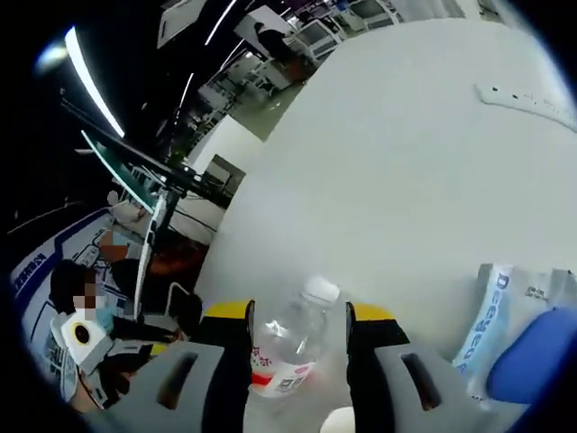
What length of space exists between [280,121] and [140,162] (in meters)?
0.387

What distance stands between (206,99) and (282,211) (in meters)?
5.179

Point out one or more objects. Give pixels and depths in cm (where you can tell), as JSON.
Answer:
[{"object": "bottle", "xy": [289, 346], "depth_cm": 12.1}, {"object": "white packet", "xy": [505, 316]}]

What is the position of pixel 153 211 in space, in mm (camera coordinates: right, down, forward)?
(-267, -15, 278)

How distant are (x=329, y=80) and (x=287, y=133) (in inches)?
7.66

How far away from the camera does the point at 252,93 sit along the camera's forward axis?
12.055ft

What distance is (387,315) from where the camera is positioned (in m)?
0.083

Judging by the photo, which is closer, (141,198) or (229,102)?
(141,198)

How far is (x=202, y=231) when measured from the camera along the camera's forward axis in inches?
58.27

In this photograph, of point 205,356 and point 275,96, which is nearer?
point 205,356

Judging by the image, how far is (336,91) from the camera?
0.332 meters

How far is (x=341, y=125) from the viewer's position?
0.269m

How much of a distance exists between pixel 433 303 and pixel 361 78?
399 mm

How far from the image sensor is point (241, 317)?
3.26 inches

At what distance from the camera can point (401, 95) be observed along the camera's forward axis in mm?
207

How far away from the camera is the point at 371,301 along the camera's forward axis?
0.459 feet

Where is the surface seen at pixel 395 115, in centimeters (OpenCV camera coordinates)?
(13.0, -14.0, 20.2)

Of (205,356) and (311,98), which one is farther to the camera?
(311,98)
